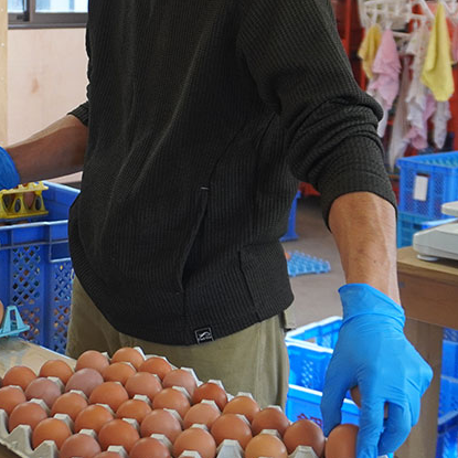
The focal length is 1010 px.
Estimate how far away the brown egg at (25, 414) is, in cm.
130.9
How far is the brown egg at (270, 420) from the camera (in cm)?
125.1
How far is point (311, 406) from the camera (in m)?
2.596
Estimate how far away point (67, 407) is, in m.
1.321
